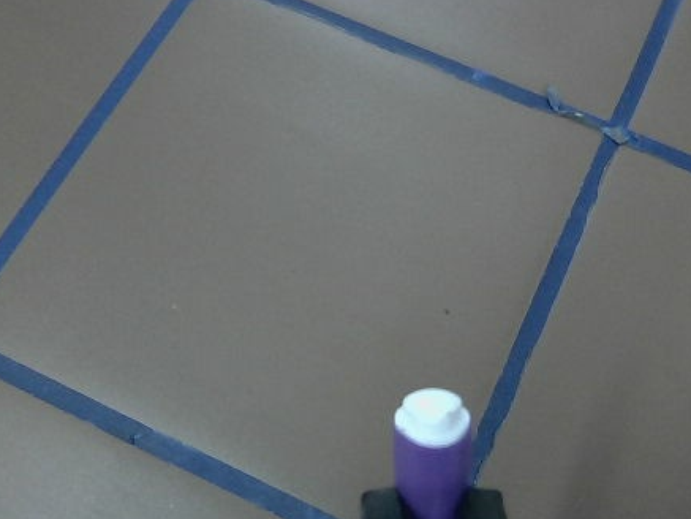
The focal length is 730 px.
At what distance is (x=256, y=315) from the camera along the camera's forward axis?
13.66 inches

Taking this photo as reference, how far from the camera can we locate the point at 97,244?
0.361 metres

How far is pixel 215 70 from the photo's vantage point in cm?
39.7

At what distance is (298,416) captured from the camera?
330mm

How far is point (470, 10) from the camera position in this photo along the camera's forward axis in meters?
0.411

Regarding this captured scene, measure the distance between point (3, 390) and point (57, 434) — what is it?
1.32 inches

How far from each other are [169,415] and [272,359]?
51 millimetres

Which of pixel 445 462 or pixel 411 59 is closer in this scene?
pixel 445 462

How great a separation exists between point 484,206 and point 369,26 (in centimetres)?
12.4

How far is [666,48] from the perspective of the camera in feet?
1.313

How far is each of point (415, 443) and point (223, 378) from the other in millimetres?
210

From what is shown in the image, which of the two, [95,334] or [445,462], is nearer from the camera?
[445,462]

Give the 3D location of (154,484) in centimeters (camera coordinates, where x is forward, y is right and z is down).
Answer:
(32.0, -8.3, 9.8)

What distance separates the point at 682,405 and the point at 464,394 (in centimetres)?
10.0

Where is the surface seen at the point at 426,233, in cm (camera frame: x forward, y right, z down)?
(36.2, 4.0, -1.3)

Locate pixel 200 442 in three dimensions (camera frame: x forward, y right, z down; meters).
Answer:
(0.326, -0.064, 0.081)

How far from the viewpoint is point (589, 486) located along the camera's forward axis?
317 millimetres

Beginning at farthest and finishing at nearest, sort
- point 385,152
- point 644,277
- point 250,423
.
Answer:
point 385,152
point 644,277
point 250,423

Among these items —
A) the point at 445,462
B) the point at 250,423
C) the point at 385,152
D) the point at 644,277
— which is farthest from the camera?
the point at 385,152

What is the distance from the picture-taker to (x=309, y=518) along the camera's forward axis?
1.029ft

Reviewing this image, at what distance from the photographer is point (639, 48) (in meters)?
0.400

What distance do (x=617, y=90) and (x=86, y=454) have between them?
12.63 inches

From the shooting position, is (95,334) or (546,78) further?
(546,78)
